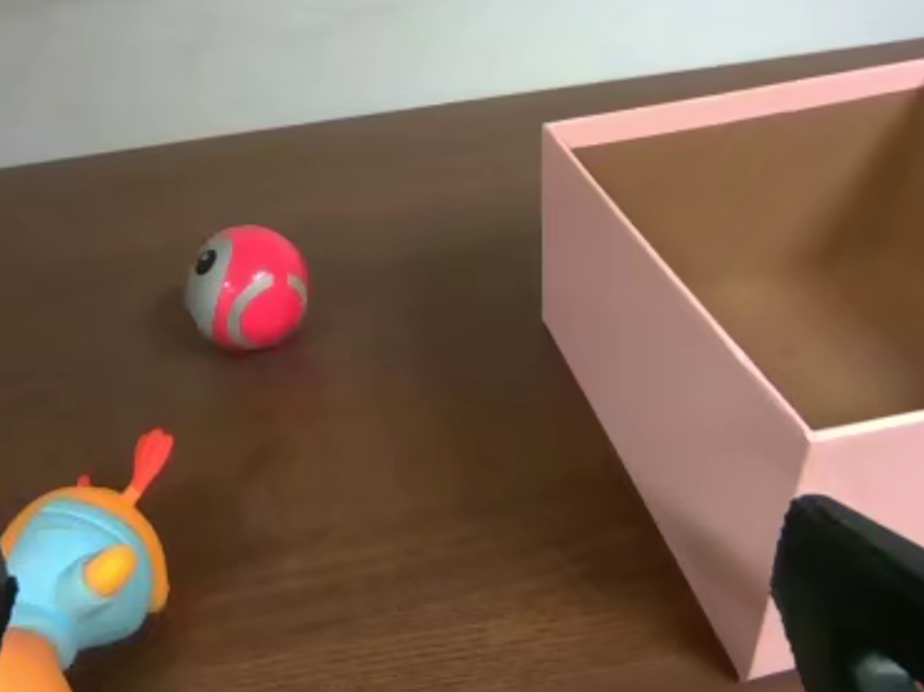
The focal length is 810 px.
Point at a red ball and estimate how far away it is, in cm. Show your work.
Location: (245, 288)
Endpoints: (186, 287), (308, 287)
Span in the image = 308 - 186 = 122 px
Actual span ~ 5.8 cm
Distance = focal length * actual span / span in the image = 810 * 5.8 / 122 = 38.5 cm
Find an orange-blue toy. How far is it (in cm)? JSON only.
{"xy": [86, 573], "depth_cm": 24.6}
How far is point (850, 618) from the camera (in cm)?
8.1
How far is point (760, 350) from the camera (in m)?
0.357
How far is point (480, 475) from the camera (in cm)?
32.1
